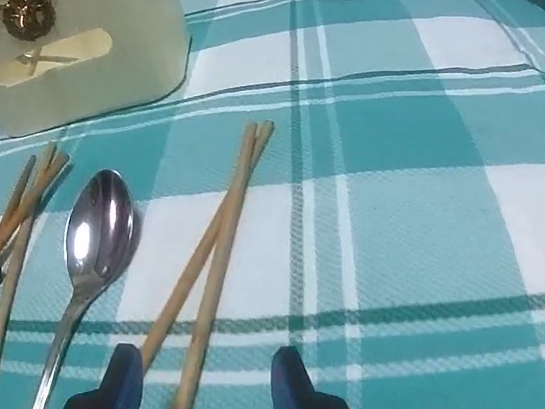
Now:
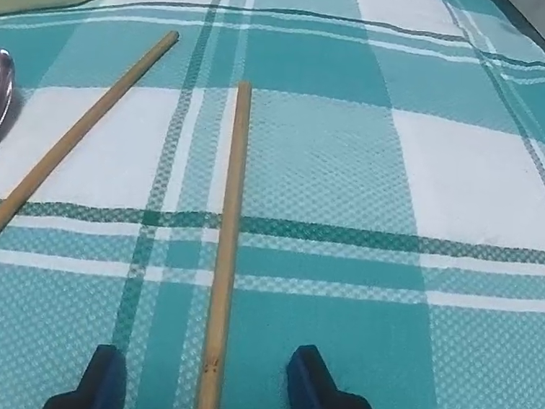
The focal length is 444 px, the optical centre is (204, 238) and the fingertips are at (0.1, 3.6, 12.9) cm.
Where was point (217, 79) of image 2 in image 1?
[322, 167]
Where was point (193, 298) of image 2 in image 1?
[348, 393]
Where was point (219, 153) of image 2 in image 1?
[343, 248]
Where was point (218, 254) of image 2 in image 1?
[362, 349]
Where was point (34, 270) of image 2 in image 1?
[199, 386]
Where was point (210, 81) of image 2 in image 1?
[315, 170]
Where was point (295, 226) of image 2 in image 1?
[423, 308]
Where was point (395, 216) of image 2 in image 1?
[505, 280]
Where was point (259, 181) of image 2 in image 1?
[384, 270]
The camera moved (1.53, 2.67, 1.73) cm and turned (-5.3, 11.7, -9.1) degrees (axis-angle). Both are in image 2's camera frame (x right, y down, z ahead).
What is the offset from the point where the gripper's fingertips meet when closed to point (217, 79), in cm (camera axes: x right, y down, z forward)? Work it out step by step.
Match in image 1: (322, 167)
Lens distortion: too large to triangulate
Depth ≈ 20.5 cm
Right of the camera ≈ 0.6 cm
Down from the camera ≈ -7.7 cm
From the fingertips = (right, down, depth) - fingertips = (0.6, -7.7, 20.5) - (0.1, 3.6, 12.9) = (0.5, -11.3, 7.6) cm
Between the fingers? no
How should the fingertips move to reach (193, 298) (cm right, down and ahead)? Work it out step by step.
Match in image 1: (348, 393)
Lens distortion: too large to triangulate
Depth ≈ 13.6 cm
Right of the camera = (x - centre x) · depth / focal length = (193 - 204) · 13.6 / 444 = -0.3 cm
Down from the camera = (y - centre y) · depth / focal length = (298 - 238) · 13.6 / 444 = 1.8 cm
From the fingertips = (right, down, depth) - fingertips = (-0.3, 1.8, 13.6) - (0.1, 3.6, 12.9) = (-0.4, -1.8, 0.7) cm
Between the fingers? maybe
